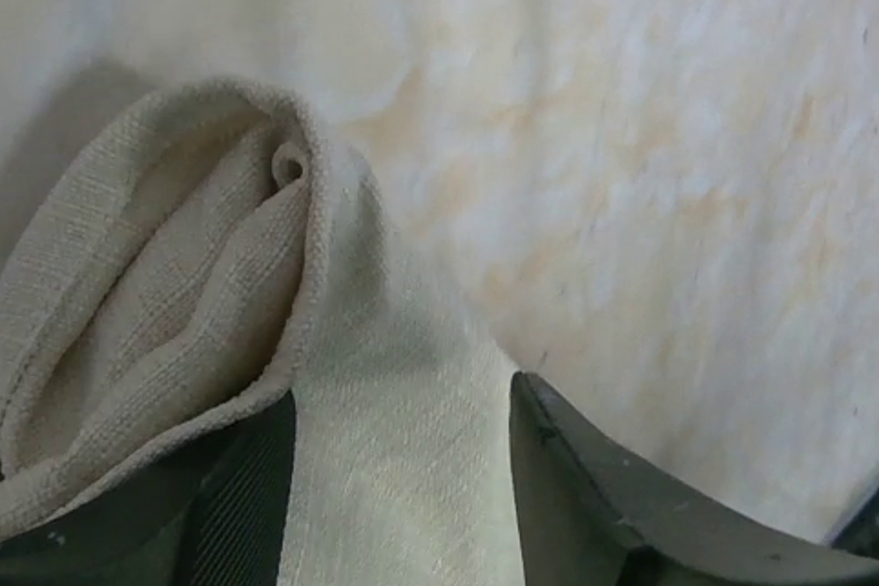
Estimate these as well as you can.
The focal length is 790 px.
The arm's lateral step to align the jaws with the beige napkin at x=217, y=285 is 3 cm to the left.
